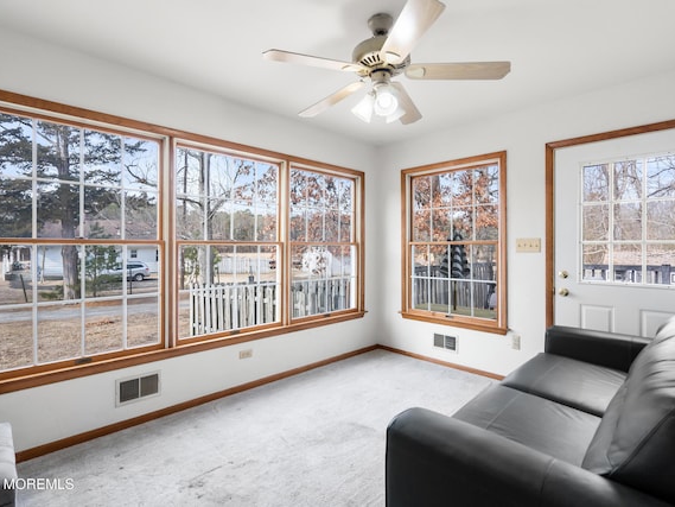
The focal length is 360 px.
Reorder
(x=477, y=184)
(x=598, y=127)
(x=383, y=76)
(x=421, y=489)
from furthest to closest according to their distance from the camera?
(x=477, y=184) > (x=598, y=127) > (x=383, y=76) > (x=421, y=489)

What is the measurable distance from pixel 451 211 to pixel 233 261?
2.39 metres

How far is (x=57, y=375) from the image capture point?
226 centimetres

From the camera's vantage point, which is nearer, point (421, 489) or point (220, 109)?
point (421, 489)

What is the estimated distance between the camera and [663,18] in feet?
6.65

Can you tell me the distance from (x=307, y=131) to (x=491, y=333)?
280cm

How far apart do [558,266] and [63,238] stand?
389 centimetres

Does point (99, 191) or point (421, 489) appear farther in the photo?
point (99, 191)

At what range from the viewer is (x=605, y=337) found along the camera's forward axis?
243cm

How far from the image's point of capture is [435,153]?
398 centimetres

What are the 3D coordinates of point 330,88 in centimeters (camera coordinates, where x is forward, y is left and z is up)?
(290, 6, 134)

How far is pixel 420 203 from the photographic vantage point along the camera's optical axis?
4.25 metres

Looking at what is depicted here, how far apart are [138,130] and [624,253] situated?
3887mm

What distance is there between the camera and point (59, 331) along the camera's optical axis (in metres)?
2.38

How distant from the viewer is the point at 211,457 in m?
2.17

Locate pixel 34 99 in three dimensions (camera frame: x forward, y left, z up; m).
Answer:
(2.20, 1.88, 0.96)

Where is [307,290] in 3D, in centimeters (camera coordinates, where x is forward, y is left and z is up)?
(395, 33, -41)

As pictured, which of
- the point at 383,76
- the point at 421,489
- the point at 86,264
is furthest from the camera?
the point at 86,264

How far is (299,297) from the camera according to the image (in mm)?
3859

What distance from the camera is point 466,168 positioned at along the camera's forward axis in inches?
150

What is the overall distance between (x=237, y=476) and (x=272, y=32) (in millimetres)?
2614

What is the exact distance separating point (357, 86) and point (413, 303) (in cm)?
281
